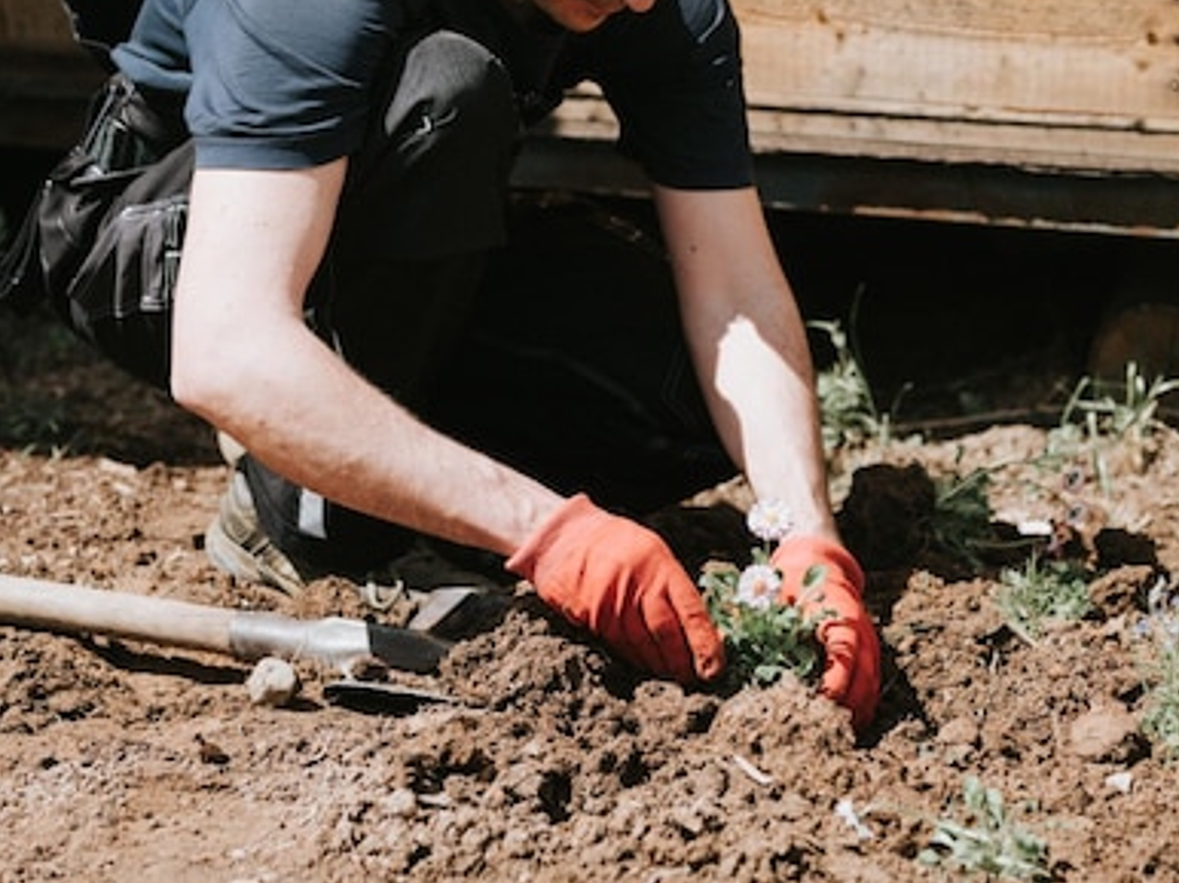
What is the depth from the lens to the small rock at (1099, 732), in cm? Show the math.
Edge pixels: (1067, 733), (1139, 733)
Actual size across the view ≈ 9.9 cm
Size in pixels = 1139 - 1067 = 72 px
Focal length ≈ 2310 px
Distance from the camera = focal length · actual size / size in pixels = 2310 · 9.9 / 72 = 317.6 cm
